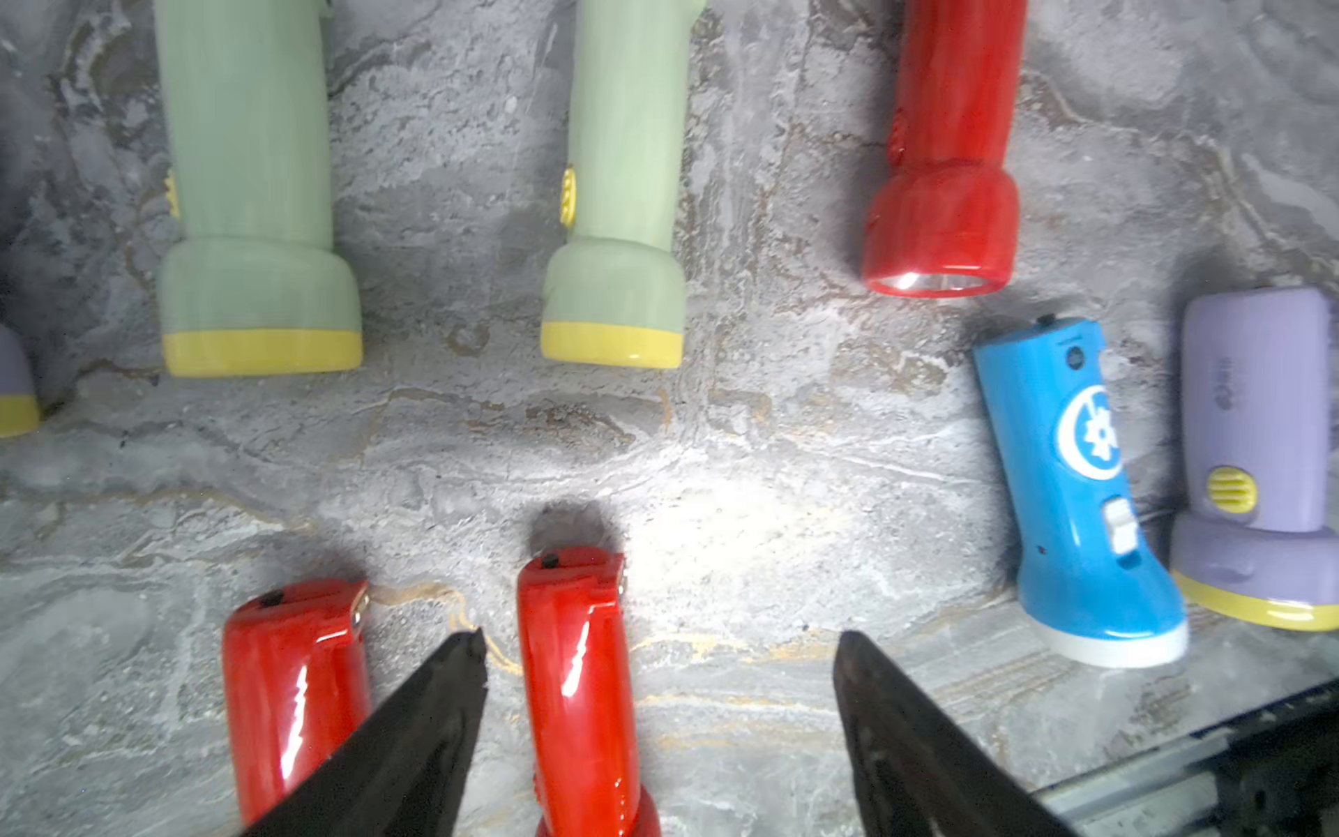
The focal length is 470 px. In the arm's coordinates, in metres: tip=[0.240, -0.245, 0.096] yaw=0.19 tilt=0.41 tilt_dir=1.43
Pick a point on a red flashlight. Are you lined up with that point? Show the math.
Red flashlight: at (593, 794)
Going straight down, the gripper lands at: (628, 515)
Offset right in the picture ≈ -0.015 m
Offset up in the picture ≈ -0.076 m
Picture right, in the arm's axes = (cos(yaw), sin(yaw)) = (cos(0.19), sin(0.19)) = (0.982, 0.189)
Picture up, in the arm's axes = (-sin(yaw), cos(yaw)) = (-0.189, 0.982)
Move = offset right × picture right + offset up × picture up = -0.015 × (0.982, 0.189) + (-0.076) × (-0.189, 0.982) = (0.000, -0.077) m
New position = tip + move = (0.240, -0.245) + (0.000, -0.077) = (0.240, -0.322) m
Length of the move = √(0.000² + (-0.077)²) = 0.077 m
Lined up (within 0.02 m)? 0.077 ≥ 0.02, so no
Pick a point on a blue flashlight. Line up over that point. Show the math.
Blue flashlight: at (1099, 597)
Going straight down, the gripper lands at: (628, 515)
Offset right in the picture ≈ 0.166 m
Offset up in the picture ≈ -0.024 m
Picture right, in the arm's axes = (cos(yaw), sin(yaw)) = (cos(0.19), sin(0.19)) = (0.982, 0.189)
Picture up, in the arm's axes = (-sin(yaw), cos(yaw)) = (-0.189, 0.982)
Move = offset right × picture right + offset up × picture up = 0.166 × (0.982, 0.189) + (-0.024) × (-0.189, 0.982) = (0.168, 0.008) m
New position = tip + move = (0.240, -0.245) + (0.168, 0.008) = (0.408, -0.237) m
Length of the move = √(0.168² + 0.008²) = 0.168 m
Lined up already (within 0.02 m)? 0.168 ≥ 0.02, so no
